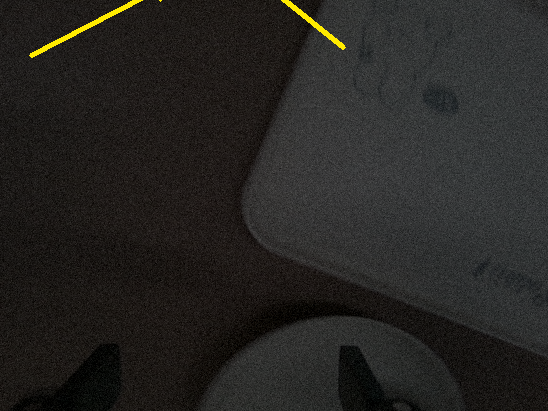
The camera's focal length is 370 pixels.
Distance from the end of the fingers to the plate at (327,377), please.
~151mm
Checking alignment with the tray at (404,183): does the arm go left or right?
Right
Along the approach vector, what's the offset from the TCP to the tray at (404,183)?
~107mm
